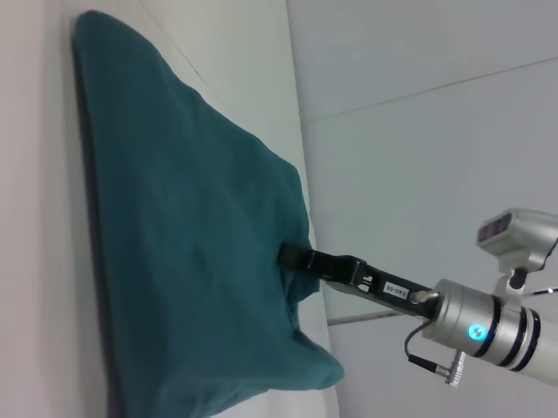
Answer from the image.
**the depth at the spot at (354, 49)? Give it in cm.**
approx. 101.4 centimetres

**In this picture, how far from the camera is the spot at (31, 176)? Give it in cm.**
approx. 26.4 centimetres

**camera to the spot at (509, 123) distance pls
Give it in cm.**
approx. 86.4 centimetres

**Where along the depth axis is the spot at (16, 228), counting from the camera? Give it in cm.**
approx. 24.6 centimetres

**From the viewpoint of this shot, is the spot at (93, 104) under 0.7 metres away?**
yes

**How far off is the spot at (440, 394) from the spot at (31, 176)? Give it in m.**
approx. 0.695 metres

